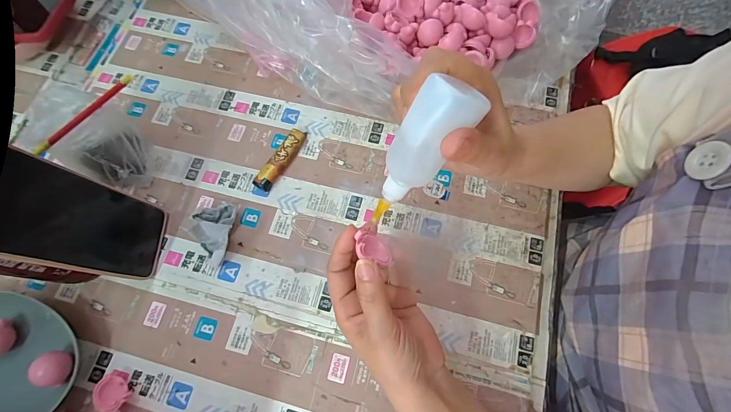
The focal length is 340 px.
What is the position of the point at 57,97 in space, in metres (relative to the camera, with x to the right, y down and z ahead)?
(-0.303, -0.106, 0.332)

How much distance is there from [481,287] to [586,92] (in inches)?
24.25

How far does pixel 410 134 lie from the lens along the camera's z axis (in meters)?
0.186

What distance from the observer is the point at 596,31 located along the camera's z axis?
15.95 inches

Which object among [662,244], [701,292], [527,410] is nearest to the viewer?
[701,292]

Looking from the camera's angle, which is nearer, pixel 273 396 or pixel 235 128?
pixel 273 396

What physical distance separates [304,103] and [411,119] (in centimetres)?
26.4

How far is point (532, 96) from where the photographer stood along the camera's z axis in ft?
1.309

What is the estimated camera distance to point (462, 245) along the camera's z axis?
1.144 ft

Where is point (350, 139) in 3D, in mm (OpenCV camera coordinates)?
(-18, -78, 397)

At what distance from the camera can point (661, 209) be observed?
0.741ft

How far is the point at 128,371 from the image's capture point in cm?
31.9

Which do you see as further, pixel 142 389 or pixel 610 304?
pixel 142 389

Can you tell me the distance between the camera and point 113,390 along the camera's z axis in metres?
0.306

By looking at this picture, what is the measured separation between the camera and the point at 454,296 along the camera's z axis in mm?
332

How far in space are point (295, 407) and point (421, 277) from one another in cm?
16.6

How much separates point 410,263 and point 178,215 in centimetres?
25.7

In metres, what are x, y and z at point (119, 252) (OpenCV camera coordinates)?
(-0.271, 0.052, 0.373)

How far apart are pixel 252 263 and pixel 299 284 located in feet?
0.179

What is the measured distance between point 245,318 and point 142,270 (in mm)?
133

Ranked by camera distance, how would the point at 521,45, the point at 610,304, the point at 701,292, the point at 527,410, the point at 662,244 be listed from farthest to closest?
the point at 521,45
the point at 527,410
the point at 610,304
the point at 662,244
the point at 701,292

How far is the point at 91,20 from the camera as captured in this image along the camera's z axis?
0.467m

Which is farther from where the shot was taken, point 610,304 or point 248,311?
point 248,311
